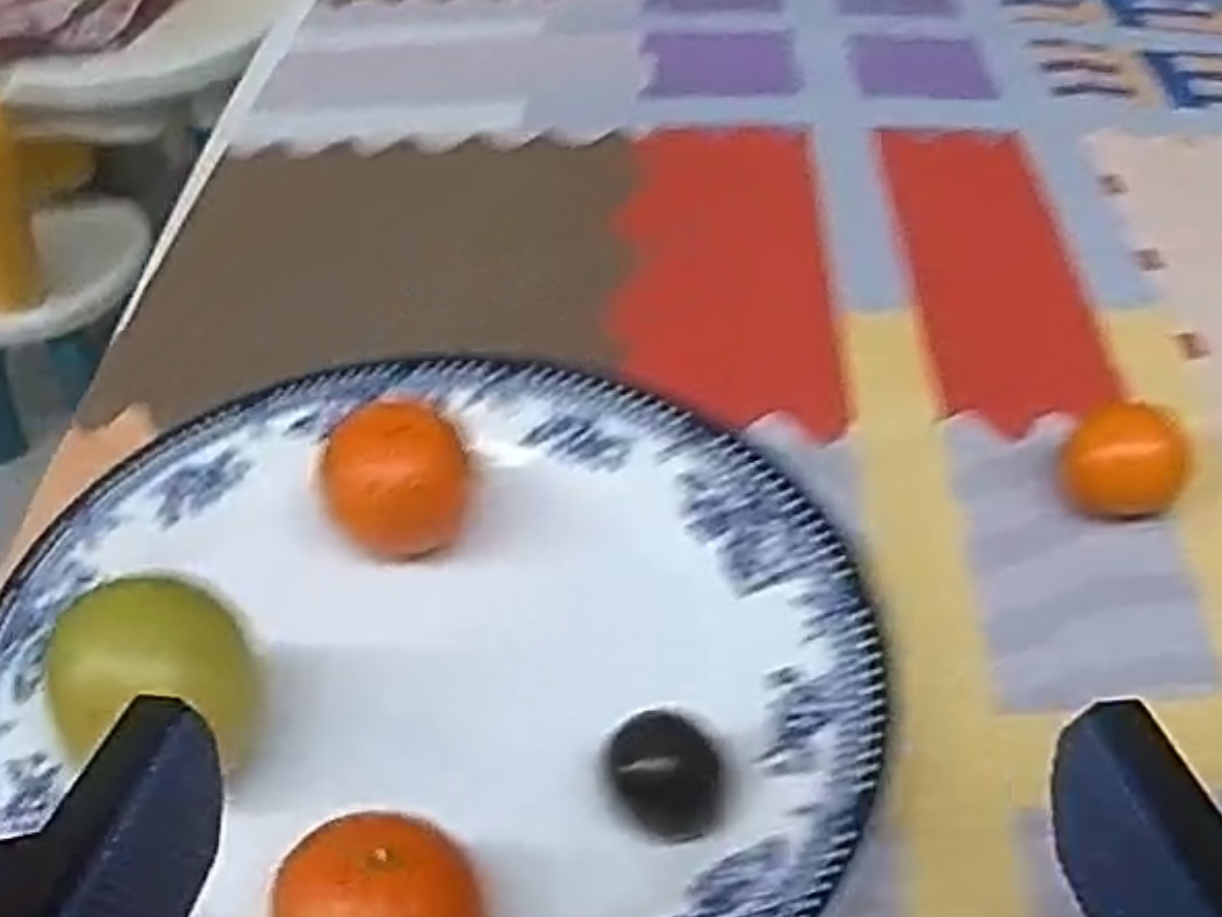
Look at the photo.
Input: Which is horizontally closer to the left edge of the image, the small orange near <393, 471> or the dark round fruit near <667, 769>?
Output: the small orange
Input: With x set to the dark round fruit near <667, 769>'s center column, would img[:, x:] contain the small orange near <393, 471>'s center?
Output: no
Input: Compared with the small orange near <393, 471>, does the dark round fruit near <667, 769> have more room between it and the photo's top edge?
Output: yes
